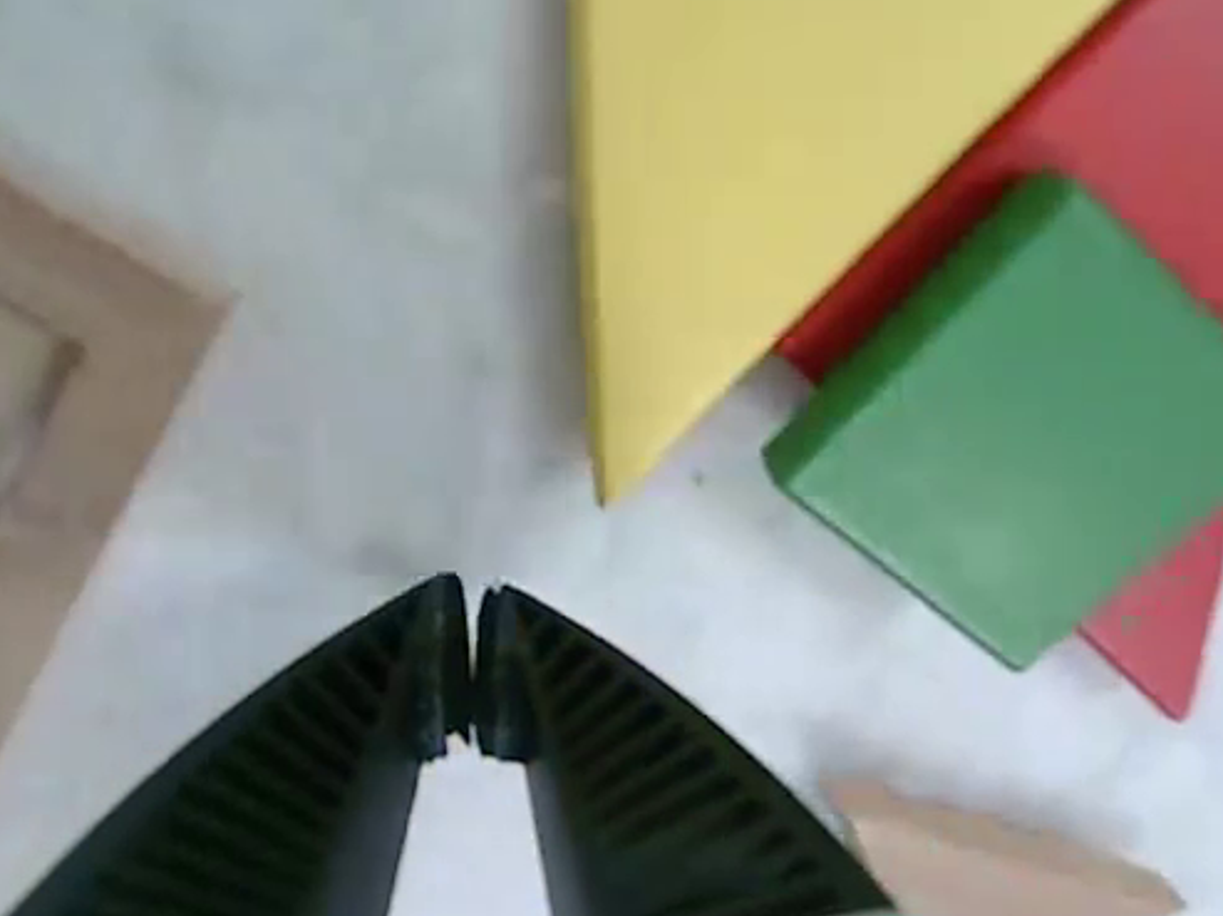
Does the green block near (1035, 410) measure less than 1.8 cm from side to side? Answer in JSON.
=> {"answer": false}
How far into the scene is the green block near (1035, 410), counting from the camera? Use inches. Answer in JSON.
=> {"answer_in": 4.8}
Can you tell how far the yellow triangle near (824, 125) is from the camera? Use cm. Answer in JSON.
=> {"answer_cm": 12.2}
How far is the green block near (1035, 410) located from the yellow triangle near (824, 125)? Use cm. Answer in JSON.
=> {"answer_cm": 3.8}
